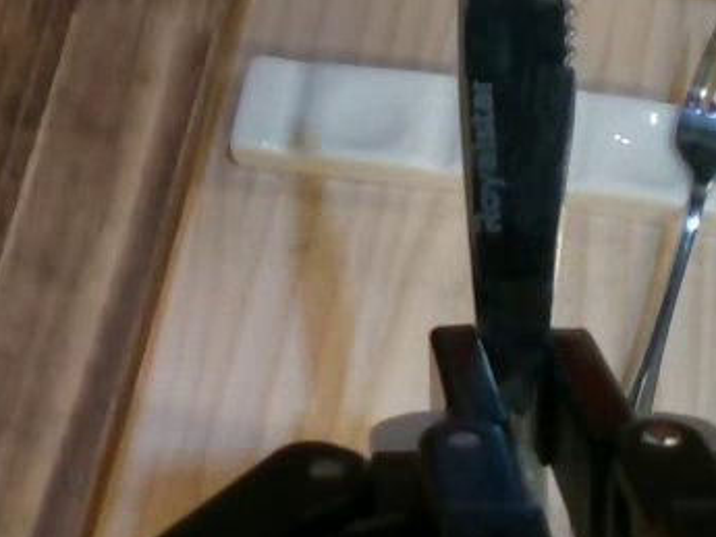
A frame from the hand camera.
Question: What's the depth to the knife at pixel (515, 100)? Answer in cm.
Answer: 15.5cm

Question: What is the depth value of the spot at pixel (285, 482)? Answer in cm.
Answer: 13.3cm

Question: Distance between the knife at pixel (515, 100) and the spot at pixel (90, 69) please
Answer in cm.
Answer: 26.8cm

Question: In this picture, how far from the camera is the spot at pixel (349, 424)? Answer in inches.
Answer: 18.8in

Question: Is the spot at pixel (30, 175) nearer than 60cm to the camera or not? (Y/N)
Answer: Y

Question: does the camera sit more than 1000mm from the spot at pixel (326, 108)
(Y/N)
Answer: N

